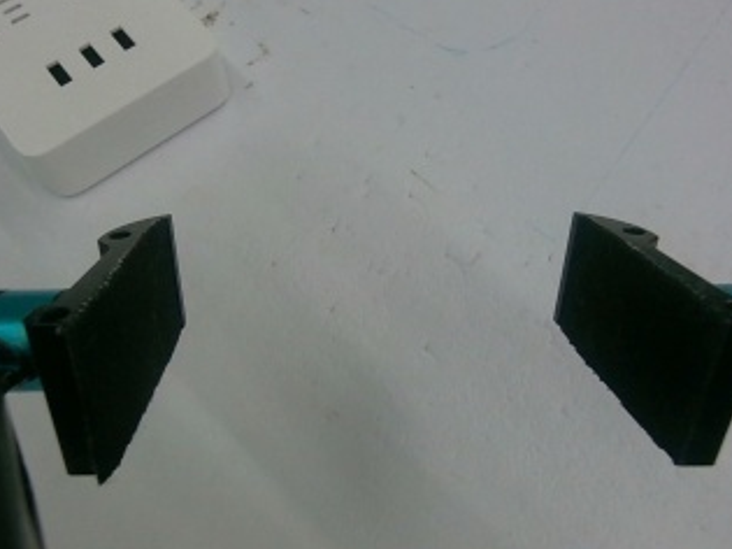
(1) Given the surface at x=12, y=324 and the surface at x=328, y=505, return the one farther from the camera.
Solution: The surface at x=328, y=505 lies farther out.
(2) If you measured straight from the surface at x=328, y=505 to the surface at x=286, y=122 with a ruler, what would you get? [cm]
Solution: It comes to 15.4 centimeters.
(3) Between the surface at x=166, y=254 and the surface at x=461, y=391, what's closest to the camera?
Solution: The surface at x=166, y=254 is nearer the lens.
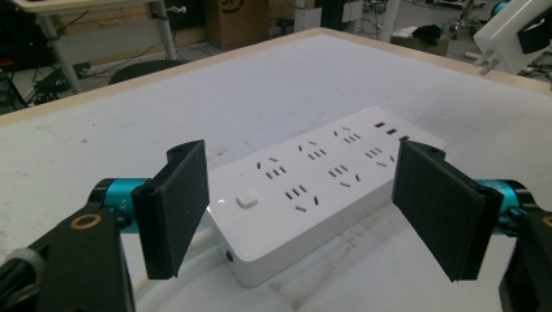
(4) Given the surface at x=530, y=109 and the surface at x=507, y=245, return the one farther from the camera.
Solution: The surface at x=530, y=109 lies farther out.
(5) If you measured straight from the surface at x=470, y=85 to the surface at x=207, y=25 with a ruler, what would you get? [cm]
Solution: It comes to 247.1 centimeters.
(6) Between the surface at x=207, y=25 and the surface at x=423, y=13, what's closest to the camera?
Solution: The surface at x=207, y=25 is nearer the lens.
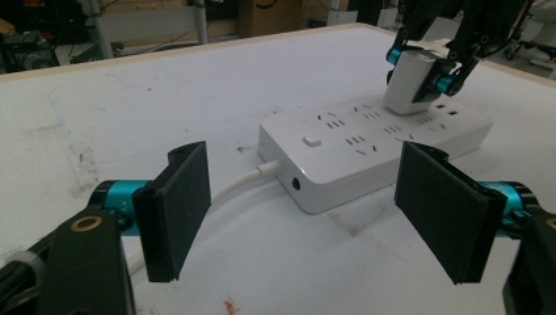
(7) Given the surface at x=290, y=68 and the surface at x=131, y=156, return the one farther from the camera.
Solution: The surface at x=290, y=68 lies farther out.
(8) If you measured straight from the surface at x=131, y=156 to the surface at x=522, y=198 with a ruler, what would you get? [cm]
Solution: It comes to 24.2 centimeters.
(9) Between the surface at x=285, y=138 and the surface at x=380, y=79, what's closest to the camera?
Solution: The surface at x=285, y=138 is nearer the lens.
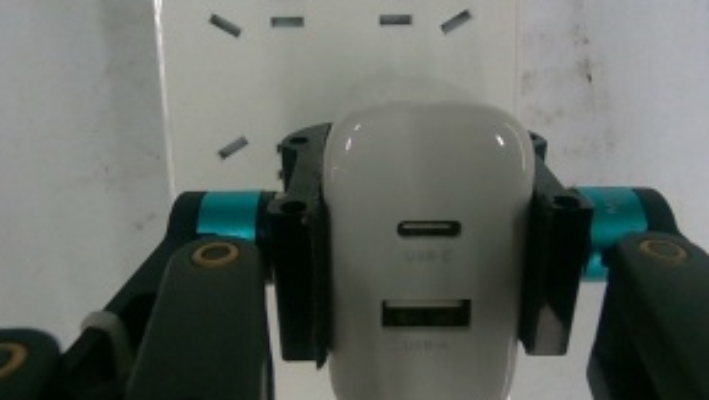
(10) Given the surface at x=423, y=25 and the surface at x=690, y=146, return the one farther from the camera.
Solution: The surface at x=690, y=146 lies farther out.
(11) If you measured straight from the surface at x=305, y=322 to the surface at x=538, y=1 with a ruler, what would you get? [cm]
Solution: It comes to 11.9 centimeters.
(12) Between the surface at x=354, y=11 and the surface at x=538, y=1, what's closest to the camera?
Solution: The surface at x=354, y=11 is nearer the lens.
